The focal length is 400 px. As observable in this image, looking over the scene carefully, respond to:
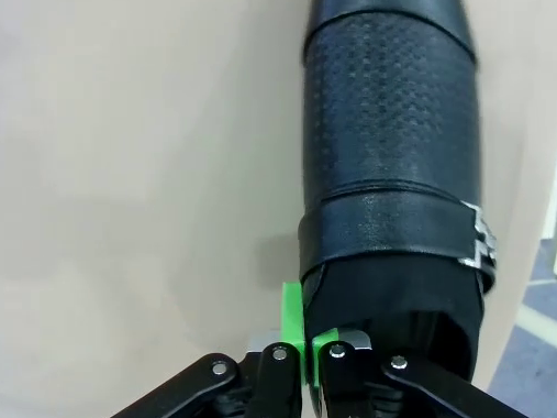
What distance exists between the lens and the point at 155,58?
0.626 ft

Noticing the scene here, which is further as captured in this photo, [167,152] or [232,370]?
[167,152]

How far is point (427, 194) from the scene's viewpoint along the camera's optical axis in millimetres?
130

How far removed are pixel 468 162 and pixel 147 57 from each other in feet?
0.530

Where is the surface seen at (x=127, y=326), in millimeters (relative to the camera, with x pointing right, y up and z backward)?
(-96, -74, -235)

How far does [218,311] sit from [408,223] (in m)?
0.140

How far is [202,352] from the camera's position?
23.7 cm

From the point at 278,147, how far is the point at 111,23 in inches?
4.49

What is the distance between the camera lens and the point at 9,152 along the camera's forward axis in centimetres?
20.7

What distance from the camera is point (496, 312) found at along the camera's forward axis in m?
0.224

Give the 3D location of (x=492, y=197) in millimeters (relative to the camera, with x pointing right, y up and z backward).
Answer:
(121, 6, -204)

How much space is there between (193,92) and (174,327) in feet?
0.452

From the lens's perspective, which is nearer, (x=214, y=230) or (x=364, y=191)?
(x=364, y=191)

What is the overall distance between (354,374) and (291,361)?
0.68 inches

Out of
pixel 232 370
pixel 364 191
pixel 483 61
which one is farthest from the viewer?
pixel 483 61

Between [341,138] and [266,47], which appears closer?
[341,138]

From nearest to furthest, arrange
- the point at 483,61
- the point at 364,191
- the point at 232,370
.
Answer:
the point at 232,370, the point at 364,191, the point at 483,61

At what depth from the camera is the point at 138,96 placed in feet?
0.644

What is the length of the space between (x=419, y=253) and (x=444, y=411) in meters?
0.054

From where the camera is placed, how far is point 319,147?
0.143 m

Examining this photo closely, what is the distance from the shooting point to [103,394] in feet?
0.832

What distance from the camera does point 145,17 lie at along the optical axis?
18.5 cm

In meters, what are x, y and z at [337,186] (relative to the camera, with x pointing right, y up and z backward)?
(0.020, 0.008, -0.137)
